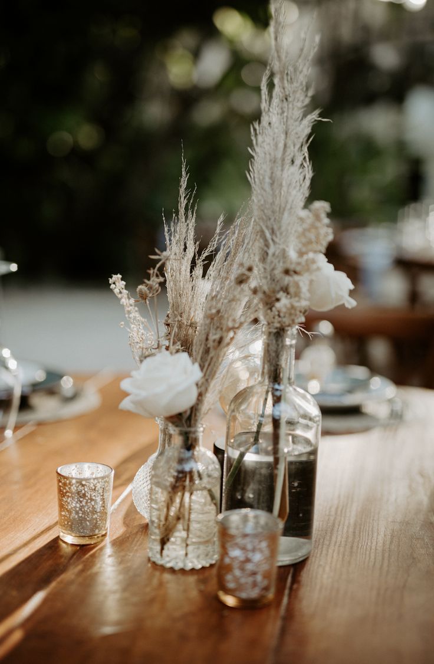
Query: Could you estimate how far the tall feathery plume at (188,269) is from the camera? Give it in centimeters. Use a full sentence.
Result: The estimated depth of the tall feathery plume at (188,269) from the camera is 90.6 centimeters.
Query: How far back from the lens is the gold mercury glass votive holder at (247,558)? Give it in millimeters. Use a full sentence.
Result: From where the picture was taken, the gold mercury glass votive holder at (247,558) is about 836 millimeters away.
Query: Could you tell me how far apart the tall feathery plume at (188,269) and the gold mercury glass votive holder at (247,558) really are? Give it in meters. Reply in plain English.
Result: Straight-line distance, the tall feathery plume at (188,269) to the gold mercury glass votive holder at (247,558): 0.235 meters.
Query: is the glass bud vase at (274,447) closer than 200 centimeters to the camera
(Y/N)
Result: Y
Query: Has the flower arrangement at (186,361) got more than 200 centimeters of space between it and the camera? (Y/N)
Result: N
